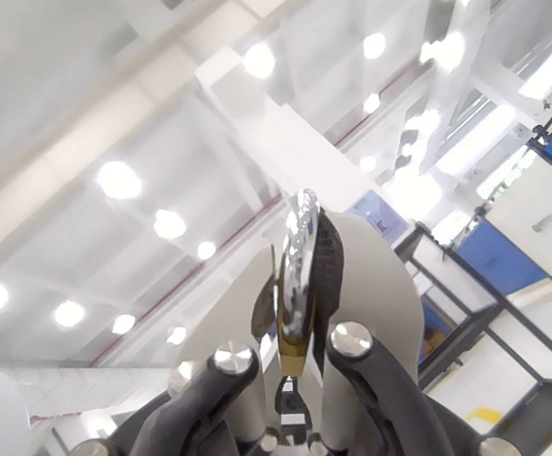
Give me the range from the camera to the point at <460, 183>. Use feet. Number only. 20
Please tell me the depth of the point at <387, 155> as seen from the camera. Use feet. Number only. 21
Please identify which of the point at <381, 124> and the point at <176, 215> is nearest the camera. point at <176, 215>
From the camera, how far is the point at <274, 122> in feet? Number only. 13
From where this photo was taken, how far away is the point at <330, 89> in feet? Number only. 17
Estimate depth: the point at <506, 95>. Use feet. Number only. 18
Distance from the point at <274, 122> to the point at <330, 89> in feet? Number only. 5
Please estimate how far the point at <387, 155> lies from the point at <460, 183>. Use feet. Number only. 4
